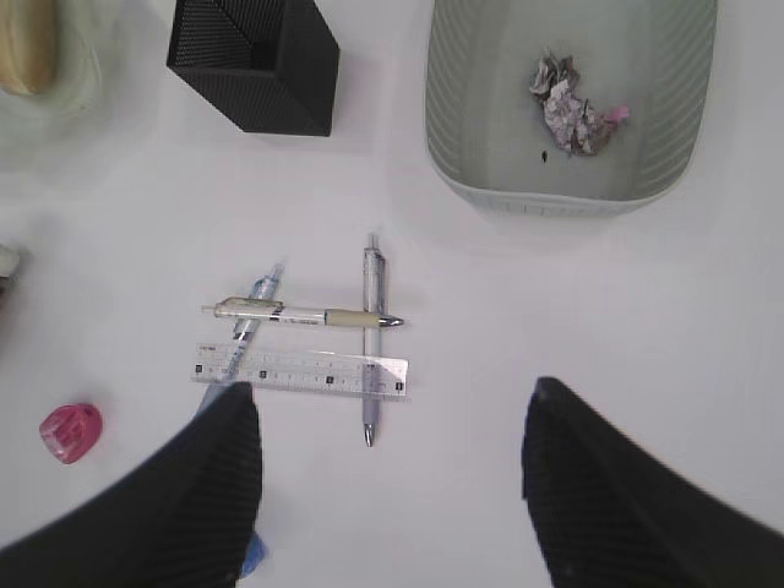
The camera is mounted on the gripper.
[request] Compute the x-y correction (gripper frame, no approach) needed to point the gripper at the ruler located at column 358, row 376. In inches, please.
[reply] left 0.7 inches / down 6.7 inches
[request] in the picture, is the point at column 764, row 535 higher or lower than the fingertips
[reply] lower
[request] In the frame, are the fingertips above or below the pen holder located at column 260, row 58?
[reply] below
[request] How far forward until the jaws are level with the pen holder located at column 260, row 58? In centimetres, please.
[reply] 39.9 centimetres
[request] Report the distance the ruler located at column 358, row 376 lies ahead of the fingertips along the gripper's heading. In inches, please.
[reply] 10.1 inches
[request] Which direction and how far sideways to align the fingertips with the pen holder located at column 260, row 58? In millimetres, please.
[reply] left 92 millimetres
